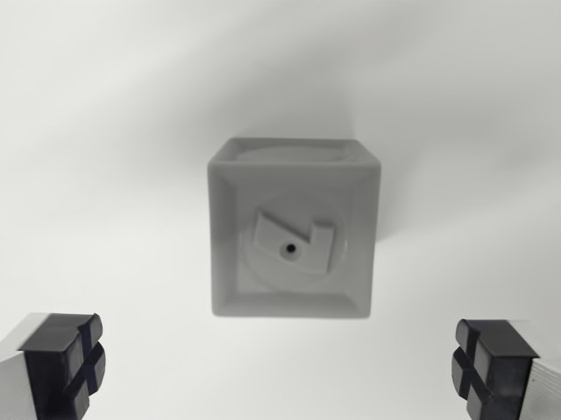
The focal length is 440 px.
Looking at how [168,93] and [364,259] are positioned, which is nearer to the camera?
[364,259]

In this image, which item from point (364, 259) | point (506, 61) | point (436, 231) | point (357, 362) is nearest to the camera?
point (364, 259)

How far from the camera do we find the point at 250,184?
14.3 centimetres

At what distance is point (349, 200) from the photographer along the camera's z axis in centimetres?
14.5

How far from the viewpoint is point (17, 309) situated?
0.214 m

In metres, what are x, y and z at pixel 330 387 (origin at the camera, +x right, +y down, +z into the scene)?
(0.022, 0.088, 0.223)

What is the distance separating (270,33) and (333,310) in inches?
4.26

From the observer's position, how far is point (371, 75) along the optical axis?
178mm

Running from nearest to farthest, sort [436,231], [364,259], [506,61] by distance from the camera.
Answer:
1. [364,259]
2. [506,61]
3. [436,231]

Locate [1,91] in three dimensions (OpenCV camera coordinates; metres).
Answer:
(-0.117, -0.049, 0.183)

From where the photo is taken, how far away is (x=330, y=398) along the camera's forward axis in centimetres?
22.5

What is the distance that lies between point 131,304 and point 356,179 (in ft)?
0.429

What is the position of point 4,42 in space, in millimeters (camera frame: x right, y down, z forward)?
(-112, -67, 177)

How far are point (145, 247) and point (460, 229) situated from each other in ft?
0.464

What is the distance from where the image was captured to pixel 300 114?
0.183m

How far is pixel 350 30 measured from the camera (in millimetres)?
173

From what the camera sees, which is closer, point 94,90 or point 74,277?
point 94,90

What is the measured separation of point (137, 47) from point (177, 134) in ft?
0.120

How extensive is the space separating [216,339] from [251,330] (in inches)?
0.71

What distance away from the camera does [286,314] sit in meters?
0.155

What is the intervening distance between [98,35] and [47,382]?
0.137 metres

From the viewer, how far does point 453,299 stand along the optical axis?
0.207 meters

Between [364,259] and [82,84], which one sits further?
[82,84]
